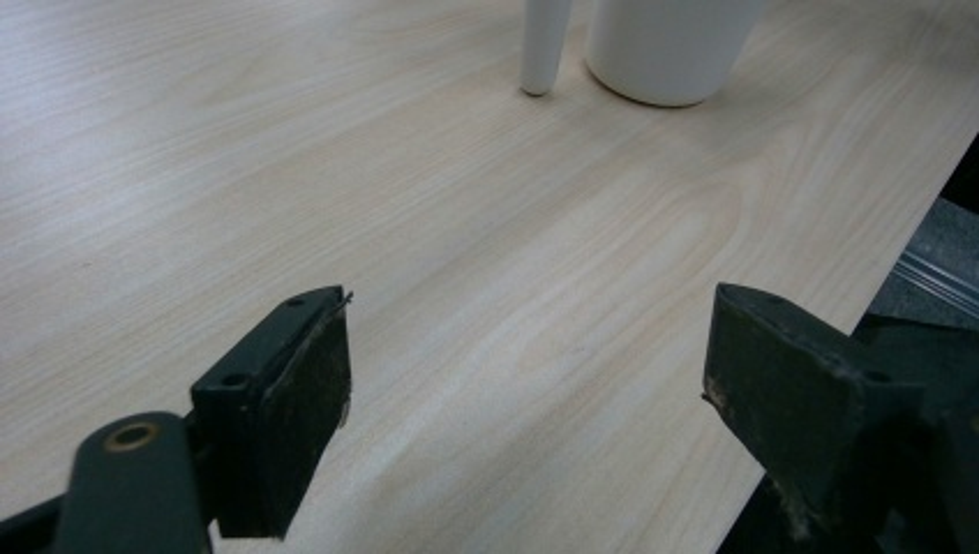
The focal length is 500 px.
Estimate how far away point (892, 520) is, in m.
0.065
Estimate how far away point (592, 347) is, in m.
0.152
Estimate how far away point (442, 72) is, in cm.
24.0
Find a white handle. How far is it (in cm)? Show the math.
Position in the image: (539, 61)
Endpoints: (525, 46), (562, 47)
Size in pixels = √((562 - 525)² + (47 - 46)²) = 37 px
Physical size ≈ 1.7 cm
Distance from the camera = focal length × physical size / size in pixels = 500 × 1.7 / 37 = 23.0 cm
